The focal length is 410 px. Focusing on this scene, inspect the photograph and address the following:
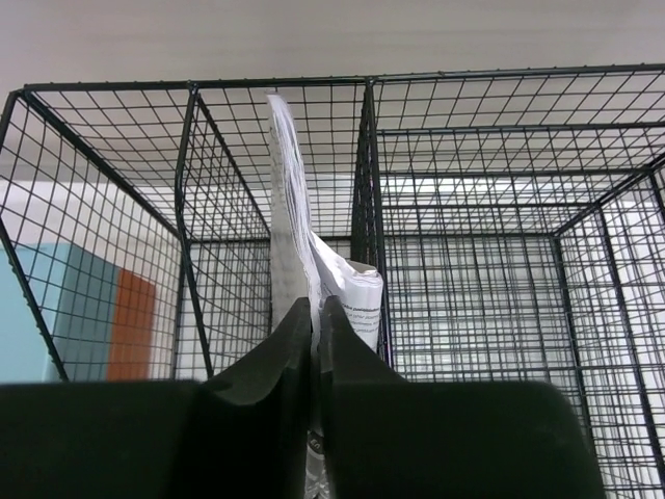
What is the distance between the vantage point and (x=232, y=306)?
1.378 feet

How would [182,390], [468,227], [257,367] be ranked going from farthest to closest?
1. [468,227]
2. [257,367]
3. [182,390]

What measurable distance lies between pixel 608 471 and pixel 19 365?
48.1cm

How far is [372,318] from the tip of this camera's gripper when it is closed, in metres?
0.022

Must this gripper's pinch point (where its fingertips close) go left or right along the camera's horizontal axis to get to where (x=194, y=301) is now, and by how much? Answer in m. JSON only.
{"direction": "left", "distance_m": 0.068}

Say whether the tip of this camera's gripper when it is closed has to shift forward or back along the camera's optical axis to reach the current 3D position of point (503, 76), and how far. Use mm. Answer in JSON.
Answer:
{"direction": "forward", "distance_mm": 54}

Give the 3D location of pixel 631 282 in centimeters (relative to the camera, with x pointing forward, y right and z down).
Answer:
(41.0, 30.0, 3.0)

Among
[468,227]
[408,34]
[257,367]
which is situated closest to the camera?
[257,367]

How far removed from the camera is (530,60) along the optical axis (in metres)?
0.292

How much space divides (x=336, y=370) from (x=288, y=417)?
0.019m

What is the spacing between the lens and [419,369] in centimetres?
39.8

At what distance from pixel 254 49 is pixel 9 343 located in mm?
260

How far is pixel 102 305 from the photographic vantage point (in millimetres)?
320

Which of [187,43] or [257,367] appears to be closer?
[257,367]

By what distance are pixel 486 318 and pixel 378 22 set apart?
0.289 meters

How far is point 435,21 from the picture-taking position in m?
0.265

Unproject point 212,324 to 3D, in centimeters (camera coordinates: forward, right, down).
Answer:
(41.3, -12.3, 7.3)

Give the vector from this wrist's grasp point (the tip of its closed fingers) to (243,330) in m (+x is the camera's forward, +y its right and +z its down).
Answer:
(0.263, -0.086, 0.059)

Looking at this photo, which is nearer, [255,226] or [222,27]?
[222,27]

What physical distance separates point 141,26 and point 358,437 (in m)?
0.328

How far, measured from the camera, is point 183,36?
0.286 meters

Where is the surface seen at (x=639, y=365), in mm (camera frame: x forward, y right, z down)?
(391, 294, 109)

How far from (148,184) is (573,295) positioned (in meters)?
0.470

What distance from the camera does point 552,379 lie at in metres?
0.393

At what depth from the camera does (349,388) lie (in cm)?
3.3

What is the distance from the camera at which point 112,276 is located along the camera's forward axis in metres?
0.337

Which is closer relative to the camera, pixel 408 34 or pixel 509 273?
pixel 408 34
